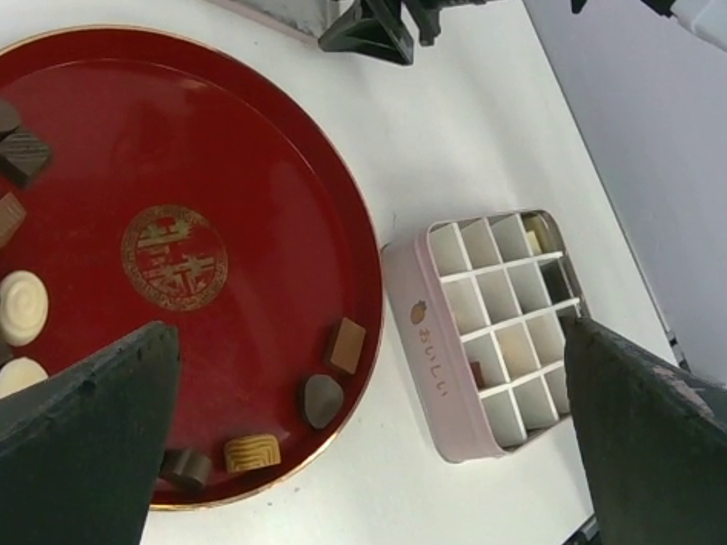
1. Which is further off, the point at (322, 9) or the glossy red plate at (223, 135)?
That would be the point at (322, 9).
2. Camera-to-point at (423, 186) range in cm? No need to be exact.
Somewhere near 60 cm.
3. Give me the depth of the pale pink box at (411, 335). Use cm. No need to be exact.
I'd estimate 52 cm.
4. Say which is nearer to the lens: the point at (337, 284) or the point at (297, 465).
The point at (297, 465), it seems.
